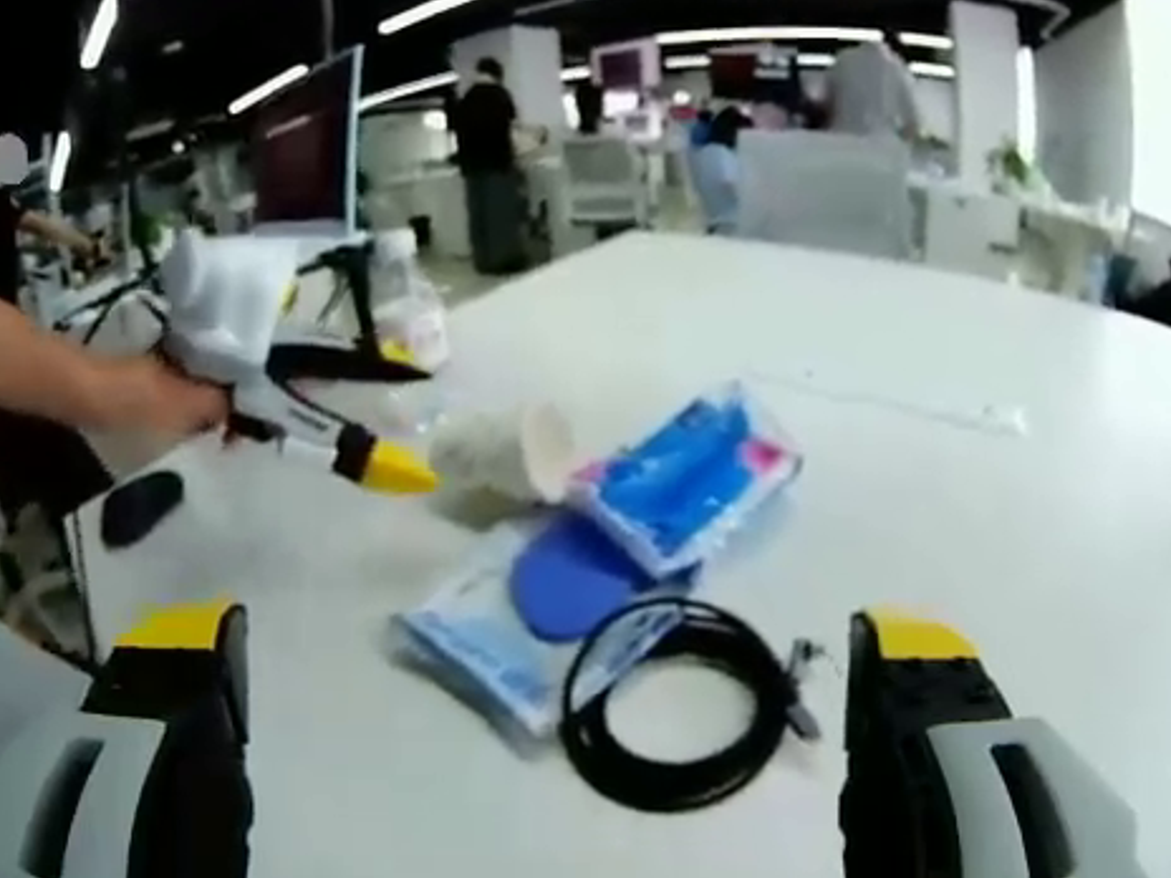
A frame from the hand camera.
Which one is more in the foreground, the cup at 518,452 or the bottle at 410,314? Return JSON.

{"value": "cup"}

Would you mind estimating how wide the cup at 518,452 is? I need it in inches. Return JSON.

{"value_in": 2.1}

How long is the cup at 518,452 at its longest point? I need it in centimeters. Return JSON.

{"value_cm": 9.6}

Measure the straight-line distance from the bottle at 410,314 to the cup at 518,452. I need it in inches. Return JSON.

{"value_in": 6.9}

